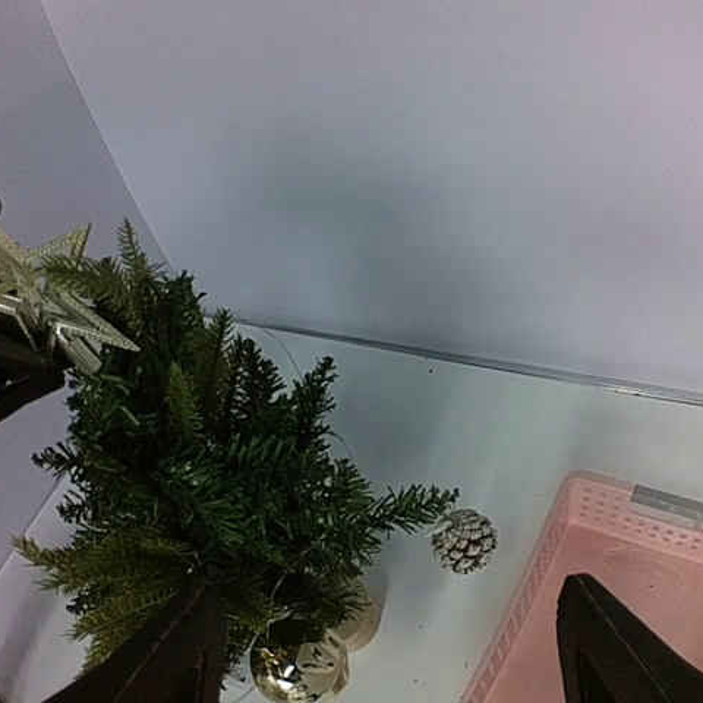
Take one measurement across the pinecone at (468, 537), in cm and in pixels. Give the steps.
Physical size ~ 4.0 cm
Endpoints: (436, 557), (491, 525)
Size in pixels = sqrt((491 - 436)**2 + (557 - 525)**2) = 64 px
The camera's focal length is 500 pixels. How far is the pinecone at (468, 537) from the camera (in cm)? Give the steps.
Depth = focal length * physical size / size in pixels = 500 * 4.0 / 64 = 31.2 cm
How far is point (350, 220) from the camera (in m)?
0.596
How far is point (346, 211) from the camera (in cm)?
59.0
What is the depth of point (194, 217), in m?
0.704
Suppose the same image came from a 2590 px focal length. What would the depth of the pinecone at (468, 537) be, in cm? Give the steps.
Depth = focal length * physical size / size in pixels = 2590 * 4.0 / 64 = 161.9 cm
